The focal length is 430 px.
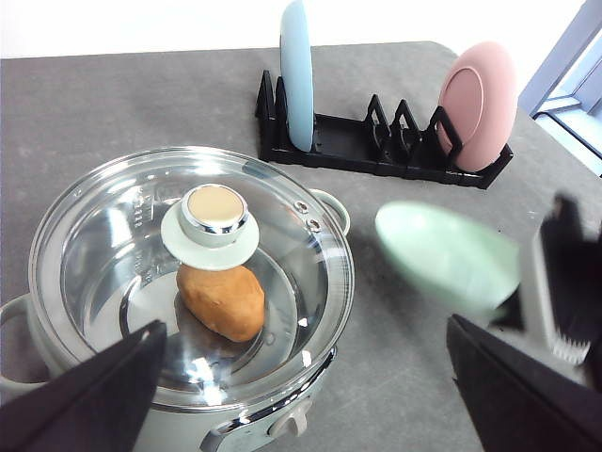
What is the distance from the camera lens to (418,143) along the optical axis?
0.68 meters

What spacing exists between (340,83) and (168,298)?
59.9 centimetres

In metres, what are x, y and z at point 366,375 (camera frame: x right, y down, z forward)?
(0.058, 0.164, 0.467)

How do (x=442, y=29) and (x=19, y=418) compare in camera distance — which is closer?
(x=19, y=418)

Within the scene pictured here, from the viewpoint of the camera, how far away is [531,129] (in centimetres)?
97.0

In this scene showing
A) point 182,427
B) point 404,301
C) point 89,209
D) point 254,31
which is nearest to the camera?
point 182,427

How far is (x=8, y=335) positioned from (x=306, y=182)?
0.40 metres

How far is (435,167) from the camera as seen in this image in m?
0.73

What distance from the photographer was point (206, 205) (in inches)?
11.78

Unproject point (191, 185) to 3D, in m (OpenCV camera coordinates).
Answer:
(-0.119, -0.038, 0.417)

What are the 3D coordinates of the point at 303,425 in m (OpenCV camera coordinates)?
(-0.007, 0.149, 0.321)

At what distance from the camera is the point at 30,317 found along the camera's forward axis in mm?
288

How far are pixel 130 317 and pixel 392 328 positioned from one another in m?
0.29

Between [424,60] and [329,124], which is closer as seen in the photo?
[329,124]

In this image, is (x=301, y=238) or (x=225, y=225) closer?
(x=225, y=225)

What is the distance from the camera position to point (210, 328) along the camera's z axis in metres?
0.39

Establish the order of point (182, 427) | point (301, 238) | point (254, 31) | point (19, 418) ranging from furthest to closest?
point (254, 31) > point (301, 238) > point (182, 427) > point (19, 418)

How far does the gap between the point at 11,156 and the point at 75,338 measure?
1.176ft

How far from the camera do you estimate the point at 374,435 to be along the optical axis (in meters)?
0.43

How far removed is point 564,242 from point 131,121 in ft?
1.86

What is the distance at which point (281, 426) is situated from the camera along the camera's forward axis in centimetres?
31.5

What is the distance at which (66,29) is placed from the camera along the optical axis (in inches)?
25.43

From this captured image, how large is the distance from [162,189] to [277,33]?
57.8cm
